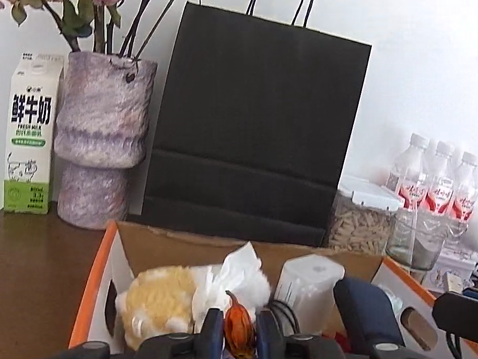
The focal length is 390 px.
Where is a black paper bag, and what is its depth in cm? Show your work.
Pixel: (255, 124)
Edge pixels: (159, 111), (345, 154)
Apparent size = √((345 − 159)² + (154 − 111)²) = 191 px
Actual size ≈ 25.1 cm
Depth = focal length × actual size ÷ apparent size = 390 × 25.1 ÷ 191 = 51.3 cm
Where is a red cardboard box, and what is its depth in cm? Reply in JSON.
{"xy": [88, 307], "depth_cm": 23.8}
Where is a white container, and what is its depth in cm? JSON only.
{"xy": [310, 286], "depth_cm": 33.8}
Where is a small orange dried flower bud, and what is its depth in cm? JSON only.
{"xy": [239, 333], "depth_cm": 13.8}
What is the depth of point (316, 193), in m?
0.52
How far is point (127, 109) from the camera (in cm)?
47.4
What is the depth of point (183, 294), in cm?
29.1
